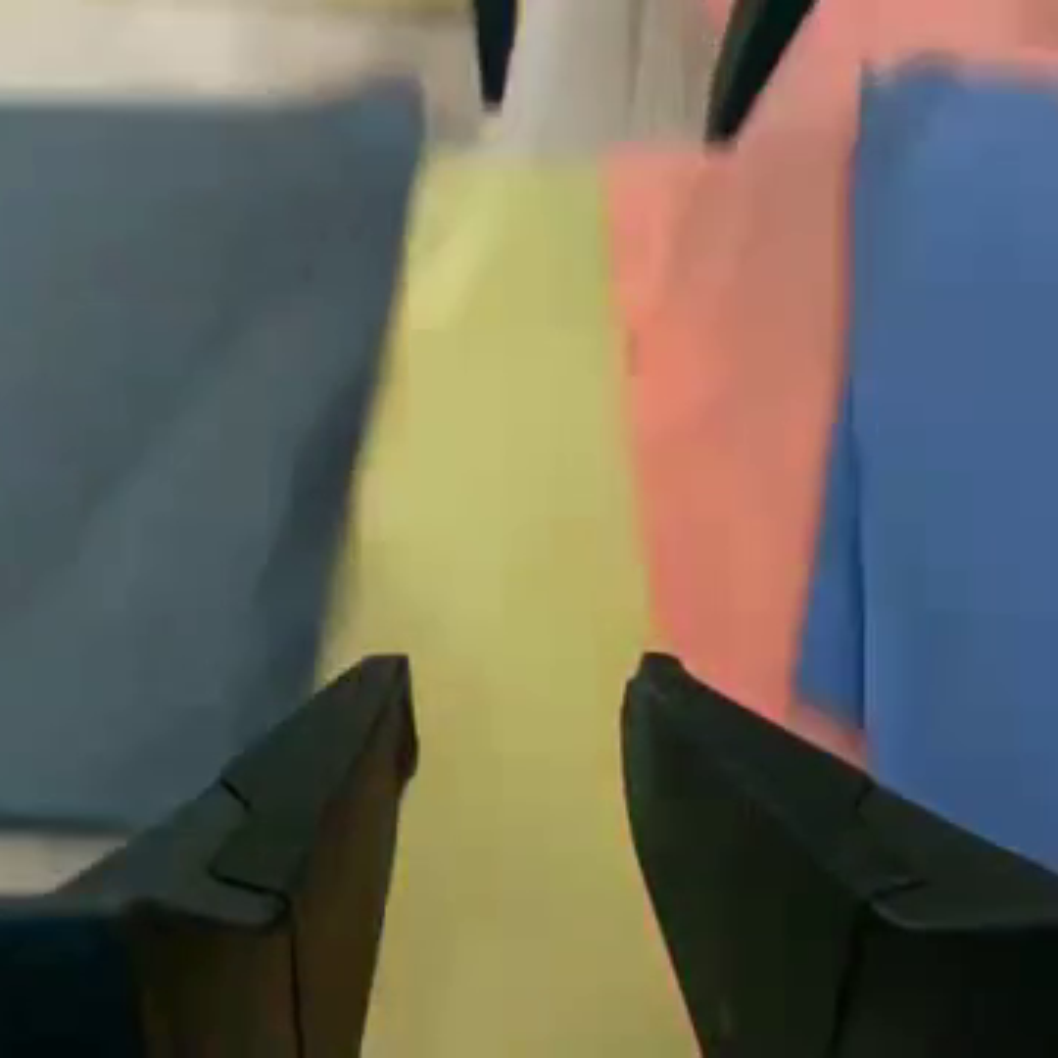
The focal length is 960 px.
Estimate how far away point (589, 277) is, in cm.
23.4
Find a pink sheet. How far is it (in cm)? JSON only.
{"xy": [724, 218], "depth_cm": 24.3}
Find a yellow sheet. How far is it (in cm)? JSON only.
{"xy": [489, 586], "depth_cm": 18.1}
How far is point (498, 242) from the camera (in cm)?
24.4
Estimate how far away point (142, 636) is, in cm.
17.8
